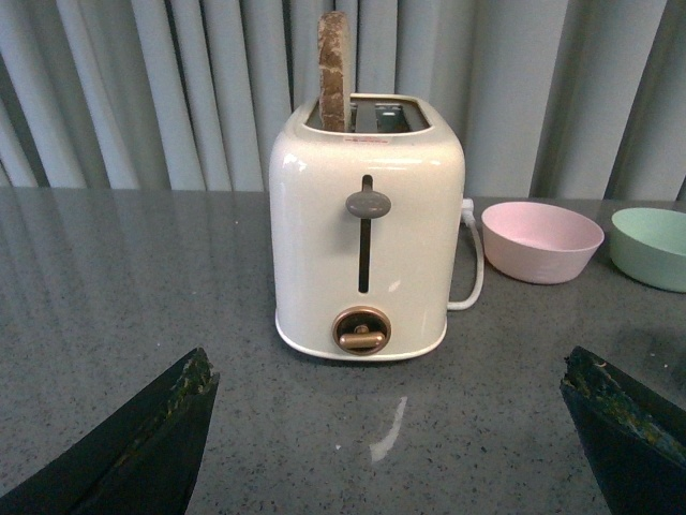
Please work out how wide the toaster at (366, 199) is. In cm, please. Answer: 11.6
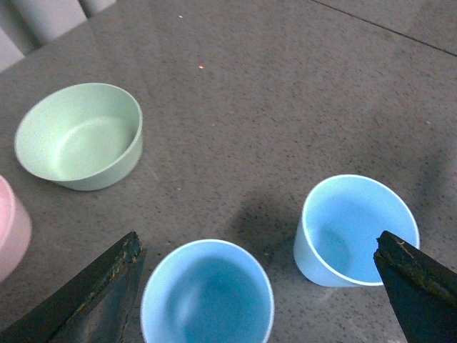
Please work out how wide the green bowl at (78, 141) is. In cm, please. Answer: 11.5
